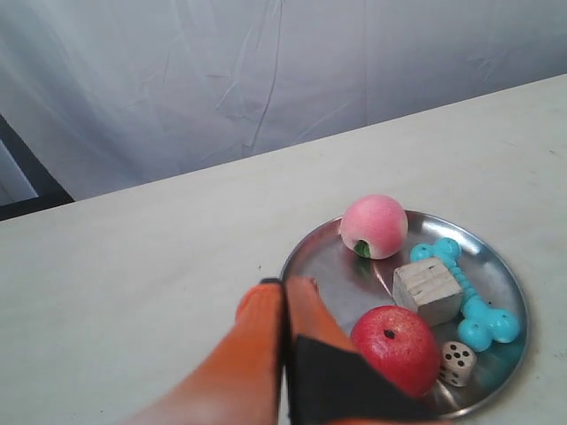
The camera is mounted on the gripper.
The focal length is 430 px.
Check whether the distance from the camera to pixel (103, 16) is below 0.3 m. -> no
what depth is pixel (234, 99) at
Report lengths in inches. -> Estimated at 32.4 in.
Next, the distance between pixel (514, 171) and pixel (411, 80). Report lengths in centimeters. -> roughly 32.7 cm
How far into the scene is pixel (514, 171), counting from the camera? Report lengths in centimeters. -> I'd say 63.8 cm.
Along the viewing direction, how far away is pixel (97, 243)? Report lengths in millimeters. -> It's about 622 mm away.
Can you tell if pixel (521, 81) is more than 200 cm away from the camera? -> no
